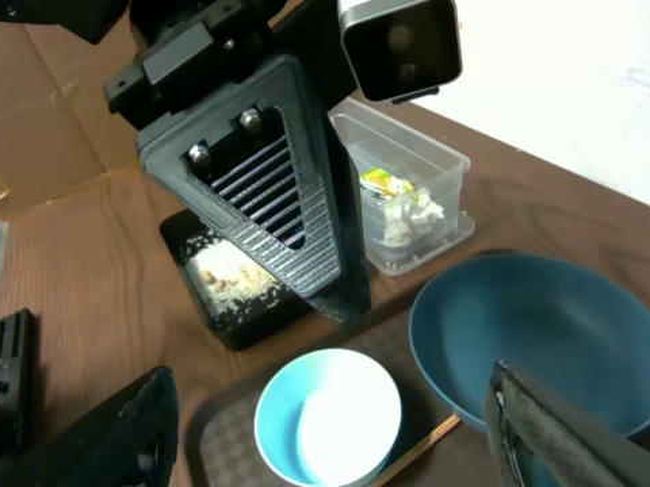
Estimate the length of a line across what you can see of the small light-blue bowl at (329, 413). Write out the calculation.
Actual size ≈ 12.1 cm
Opposite edges: (255, 418), (400, 418)
Size in pixels = 400 − 255 = 145 px
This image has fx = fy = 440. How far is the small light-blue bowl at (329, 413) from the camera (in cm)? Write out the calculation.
Distance = focal length × actual size / size in pixels = 440 × 12.1 / 145 = 36.7 cm
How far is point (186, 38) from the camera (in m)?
0.150
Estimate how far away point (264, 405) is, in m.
0.377
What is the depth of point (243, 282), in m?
0.564
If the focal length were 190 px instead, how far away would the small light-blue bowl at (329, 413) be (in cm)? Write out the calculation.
Distance = focal length × actual size / size in pixels = 190 × 12.1 / 145 = 15.9 cm
